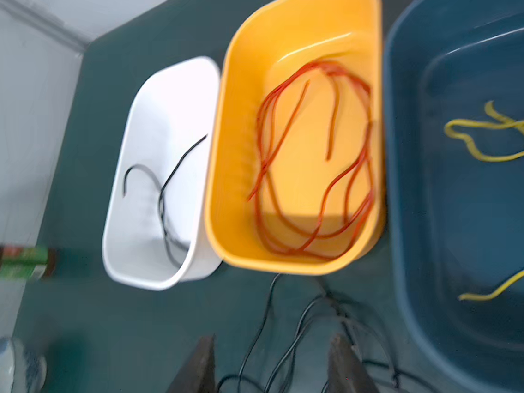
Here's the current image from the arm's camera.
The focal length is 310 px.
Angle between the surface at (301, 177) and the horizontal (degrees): 2
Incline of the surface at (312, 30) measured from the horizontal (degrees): 80
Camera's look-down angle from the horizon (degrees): 53
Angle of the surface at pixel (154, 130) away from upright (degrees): 10
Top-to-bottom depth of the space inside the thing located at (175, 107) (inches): 2.5
